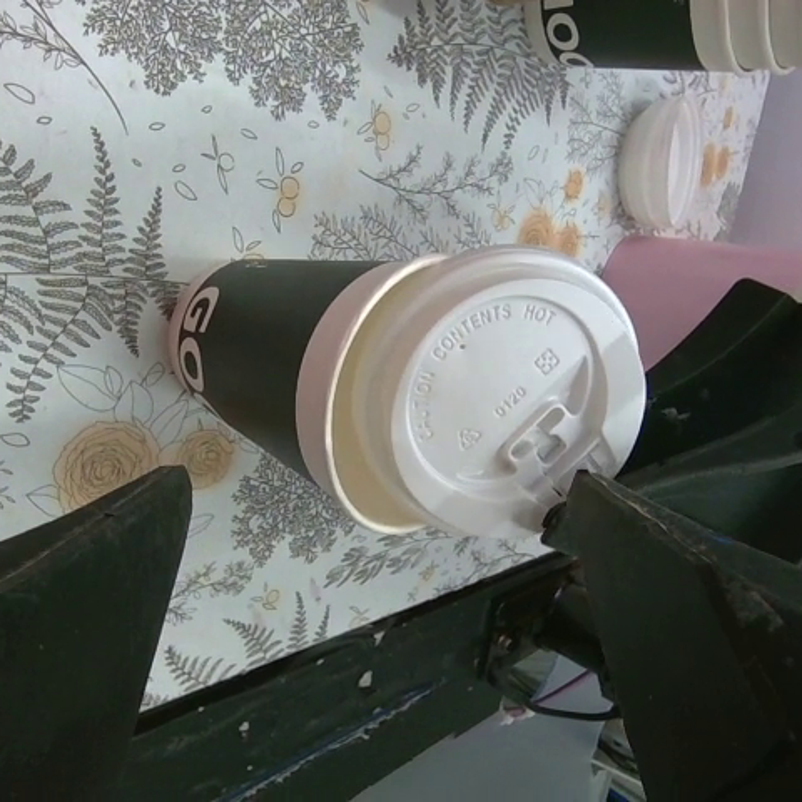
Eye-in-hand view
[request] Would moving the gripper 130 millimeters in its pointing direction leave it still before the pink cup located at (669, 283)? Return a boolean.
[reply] True
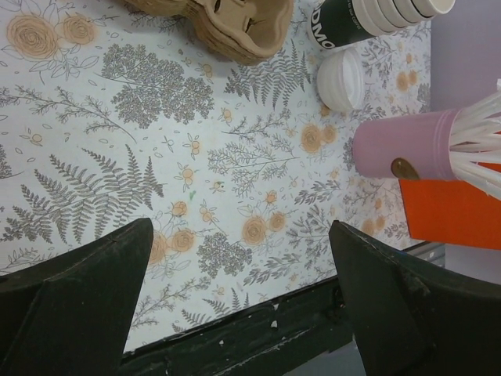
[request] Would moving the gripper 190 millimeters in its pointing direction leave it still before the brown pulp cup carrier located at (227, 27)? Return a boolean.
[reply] True
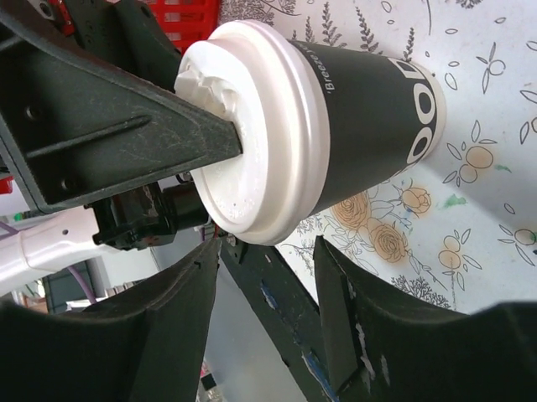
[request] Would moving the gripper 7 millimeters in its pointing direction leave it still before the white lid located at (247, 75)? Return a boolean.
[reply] True
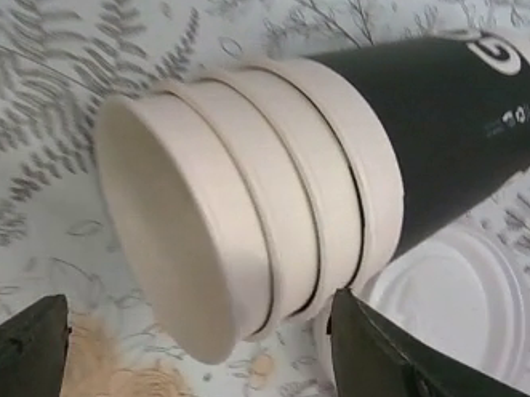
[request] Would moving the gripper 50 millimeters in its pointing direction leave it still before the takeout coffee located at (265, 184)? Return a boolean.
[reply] False
